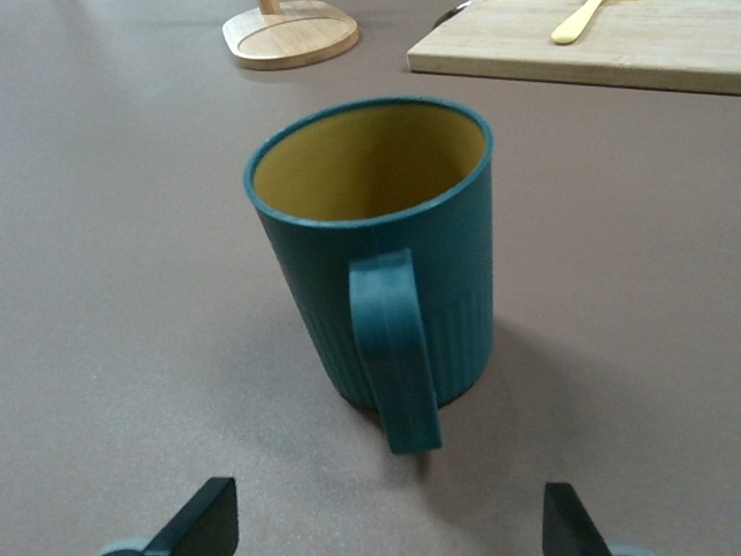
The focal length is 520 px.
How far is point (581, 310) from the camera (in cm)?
24.0
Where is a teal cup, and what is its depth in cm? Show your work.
Location: (371, 191)
Edge pixels: (368, 100), (368, 407)
Size in pixels = 407 - 100 = 307 px
Real size ~ 11.8 cm
Distance = focal length * real size / size in pixels = 520 * 11.8 / 307 = 20.0 cm
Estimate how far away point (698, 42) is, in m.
0.40
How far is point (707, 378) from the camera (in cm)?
20.6
